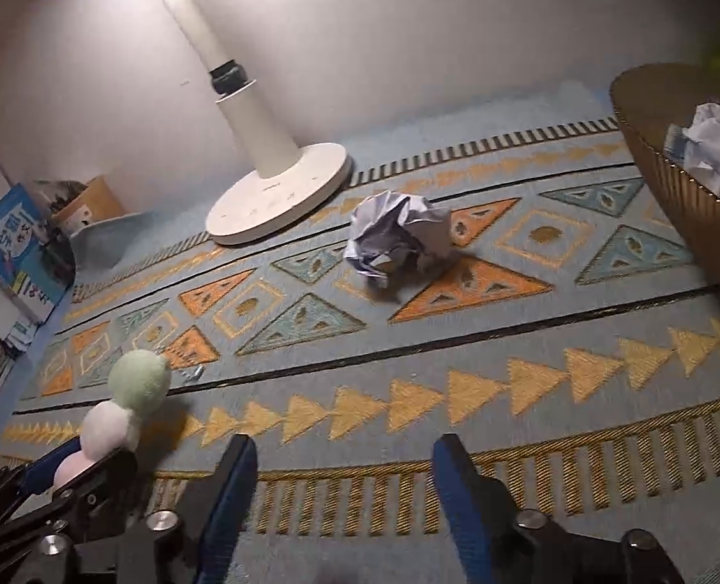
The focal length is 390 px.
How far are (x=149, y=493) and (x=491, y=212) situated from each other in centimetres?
26.7

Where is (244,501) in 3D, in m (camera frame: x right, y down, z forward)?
(-0.031, 0.056, 0.091)

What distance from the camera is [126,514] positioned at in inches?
6.66

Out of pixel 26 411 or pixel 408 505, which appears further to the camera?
pixel 26 411

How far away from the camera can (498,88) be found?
14.39 inches

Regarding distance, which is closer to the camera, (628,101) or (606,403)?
(606,403)

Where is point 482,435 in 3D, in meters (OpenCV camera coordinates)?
(0.049, 0.055, 0.140)

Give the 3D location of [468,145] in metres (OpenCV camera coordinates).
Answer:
(0.095, -0.129, 0.318)

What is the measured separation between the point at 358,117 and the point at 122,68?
0.303 meters

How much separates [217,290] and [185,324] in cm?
3.8

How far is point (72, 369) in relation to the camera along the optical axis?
32.3cm

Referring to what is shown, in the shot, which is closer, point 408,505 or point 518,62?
point 408,505

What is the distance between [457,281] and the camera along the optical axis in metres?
0.207

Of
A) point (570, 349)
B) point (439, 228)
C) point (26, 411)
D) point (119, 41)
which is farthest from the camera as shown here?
point (119, 41)

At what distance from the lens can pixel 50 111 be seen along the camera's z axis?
39.3 centimetres

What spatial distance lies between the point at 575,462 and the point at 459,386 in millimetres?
60

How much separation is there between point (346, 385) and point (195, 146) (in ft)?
1.318

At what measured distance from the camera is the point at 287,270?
0.910ft

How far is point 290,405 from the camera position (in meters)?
0.188

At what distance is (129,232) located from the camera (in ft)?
1.551

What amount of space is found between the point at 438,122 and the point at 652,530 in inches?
15.14

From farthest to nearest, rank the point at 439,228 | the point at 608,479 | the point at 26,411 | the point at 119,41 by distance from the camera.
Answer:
the point at 119,41, the point at 26,411, the point at 439,228, the point at 608,479

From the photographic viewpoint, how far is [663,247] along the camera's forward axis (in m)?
0.167
